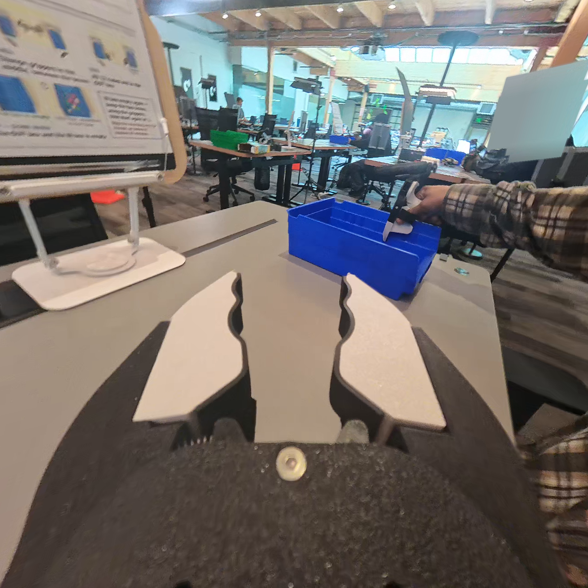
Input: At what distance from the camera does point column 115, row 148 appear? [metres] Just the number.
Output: 0.360
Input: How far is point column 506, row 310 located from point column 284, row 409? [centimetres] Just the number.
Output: 231.6
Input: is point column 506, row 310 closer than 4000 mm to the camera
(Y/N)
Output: Y
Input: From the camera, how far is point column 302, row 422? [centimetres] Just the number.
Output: 26.1
